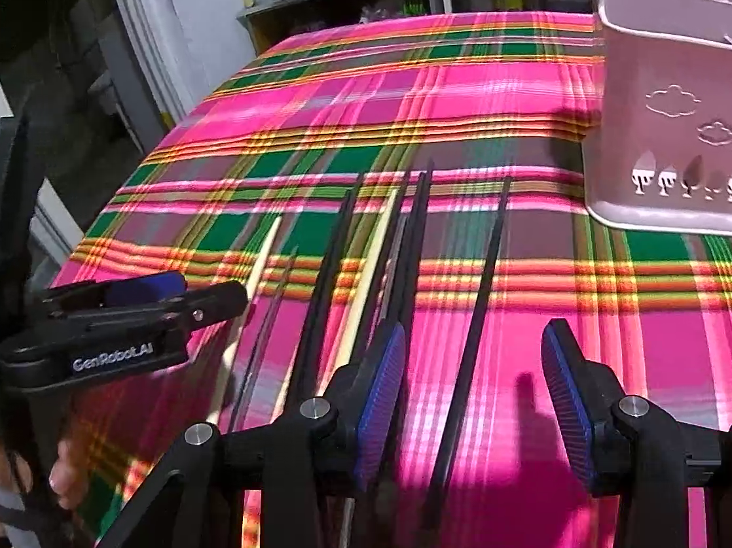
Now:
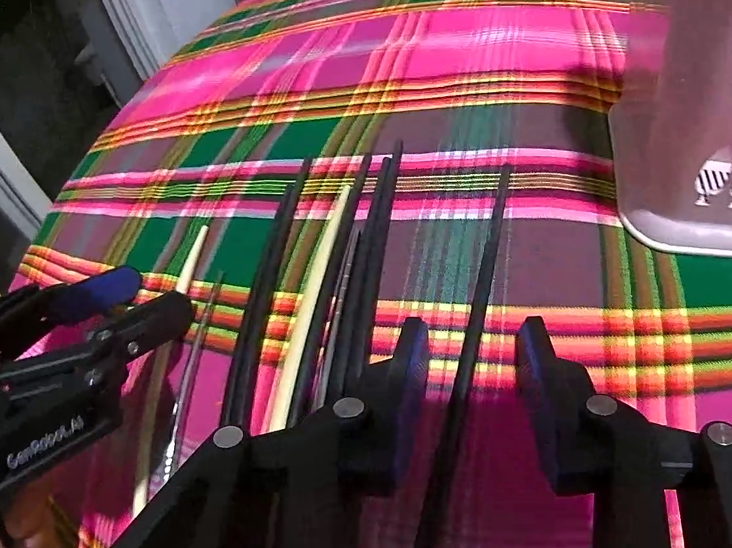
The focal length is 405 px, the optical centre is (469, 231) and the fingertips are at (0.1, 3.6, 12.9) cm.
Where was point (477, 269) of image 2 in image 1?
[489, 240]
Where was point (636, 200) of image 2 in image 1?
[596, 194]
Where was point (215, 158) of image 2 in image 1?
[278, 172]
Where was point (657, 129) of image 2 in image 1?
[603, 144]
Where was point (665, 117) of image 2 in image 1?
[607, 135]
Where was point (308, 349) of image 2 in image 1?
[371, 293]
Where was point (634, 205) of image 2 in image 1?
[595, 198]
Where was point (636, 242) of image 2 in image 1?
[597, 223]
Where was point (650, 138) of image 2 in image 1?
[600, 150]
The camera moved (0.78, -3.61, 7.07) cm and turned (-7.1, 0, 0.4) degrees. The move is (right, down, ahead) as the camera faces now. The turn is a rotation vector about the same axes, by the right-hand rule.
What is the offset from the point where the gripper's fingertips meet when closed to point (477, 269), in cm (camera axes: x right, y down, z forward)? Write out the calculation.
Match in image 1: (489, 240)
Lens distortion: small
Corrected for the turn = (489, 240) rotated by (7.1, 0, -0.4) degrees = (489, 190)
Parallax in y = 190 − 269 = -79 px
Pixels from centre = 190 − 231 = -41 px
Depth = (focal length × move down − pixels from centre × move ahead) / parallax = (405 × (-3.61) − (-41) × 7.07) / (-79) = (-1462.05 − (-289.87)) / (-79) = -1172.18 / (-79) = 14.8 cm
Right of the camera = (x − centre x) × depth / focal length = (477 − 469) × 14.8 / 405 = 0.3 cm
Down from the camera = (y − centre y) × depth / focal length = (269 − 231) × 14.8 / 405 = 1.4 cm
Offset = (right, down, depth) − fingertips = (0.3, 1.4, 14.8) − (0.1, 3.6, 12.9) = (0.2, -2.2, 1.9) cm
Between the fingers? no
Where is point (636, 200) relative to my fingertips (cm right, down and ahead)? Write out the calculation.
Match in image 1: (596, 194)
Lens distortion: small
Corrected for the turn = (596, 194) rotated by (7.1, 0, -0.4) degrees = (598, 142)
Parallax in y = 142 − 200 = -58 px
Pixels from centre = 142 − 231 = -89 px
Depth = (focal length × move down − pixels from centre × move ahead) / parallax = (405 × (-3.61) − (-89) × 7.07) / (-58) = (-1462.05 − (-629.23)) / (-58) = -832.82 / (-58) = 14.4 cm
Right of the camera ≈ 6.3 cm
Down from the camera ≈ -1.2 cm
Offset = (right, down, depth) − fingertips = (6.3, -1.2, 14.4) − (0.1, 3.6, 12.9) = (6.2, -4.8, 1.5) cm
Between the fingers? no
